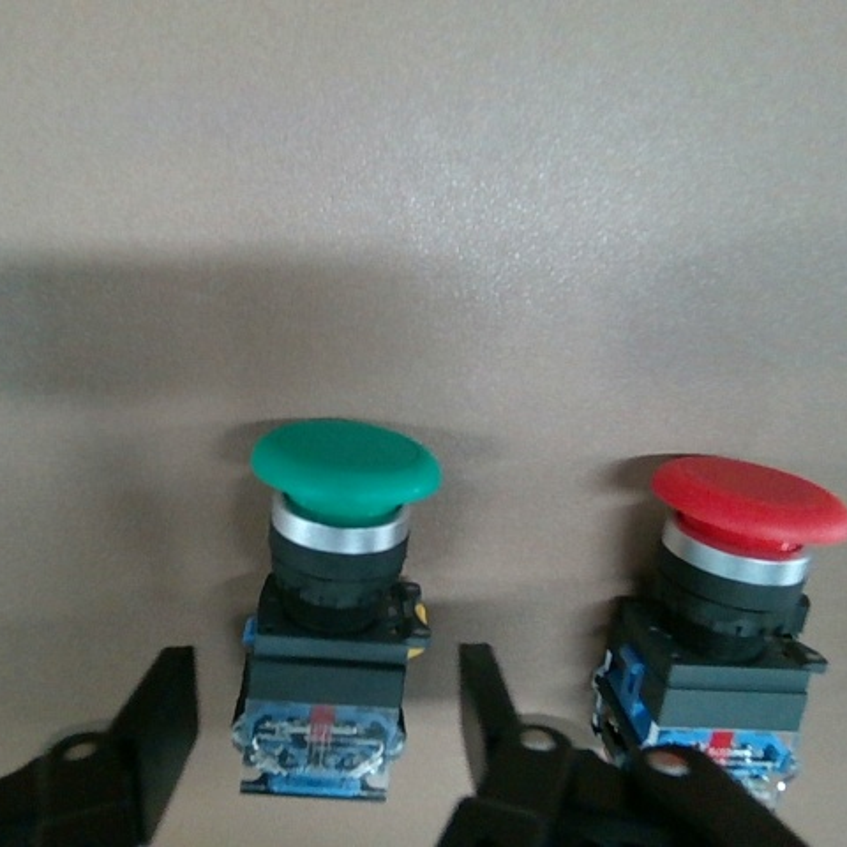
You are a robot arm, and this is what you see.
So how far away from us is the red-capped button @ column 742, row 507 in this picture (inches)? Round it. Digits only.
5
